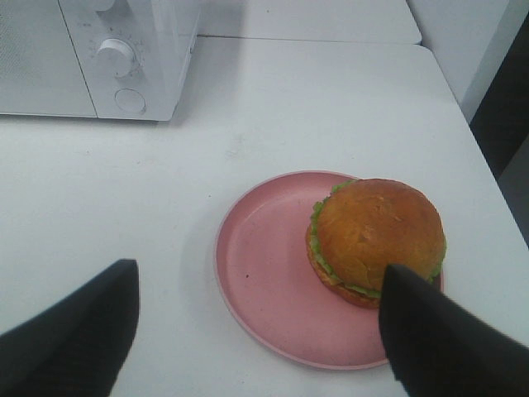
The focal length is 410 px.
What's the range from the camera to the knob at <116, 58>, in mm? Approx. 441 mm.
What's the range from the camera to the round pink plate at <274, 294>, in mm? Approx. 370 mm.
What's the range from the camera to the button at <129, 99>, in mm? Approx. 498 mm.
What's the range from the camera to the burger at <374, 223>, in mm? Approx. 312 mm.
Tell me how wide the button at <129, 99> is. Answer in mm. Approx. 35 mm.
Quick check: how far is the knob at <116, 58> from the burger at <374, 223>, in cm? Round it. Approx. 32 cm.
